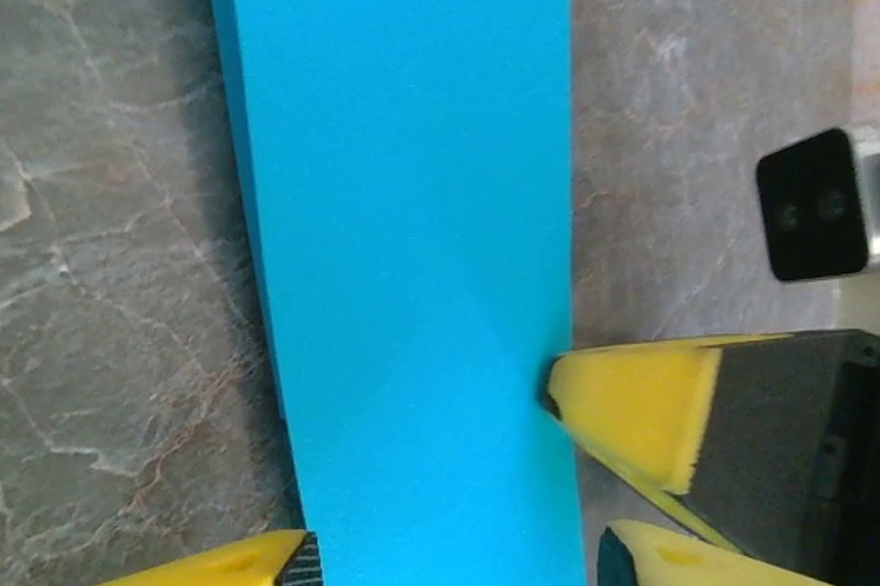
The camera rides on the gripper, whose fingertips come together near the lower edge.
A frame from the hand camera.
Prompt: how far sideways is the blue paper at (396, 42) from the tool tip
In centimetres, please.
Response: 1.1 centimetres left

Prompt: What distance is the blue paper from the camera at?
a: 42.1 centimetres
b: 22.6 centimetres
c: 78.5 centimetres
d: 12.1 centimetres
Response: d

Prompt: Does the robot need to move its hand up or down, as its camera sees things, to point at the blue paper?
a: up
b: down
Response: a

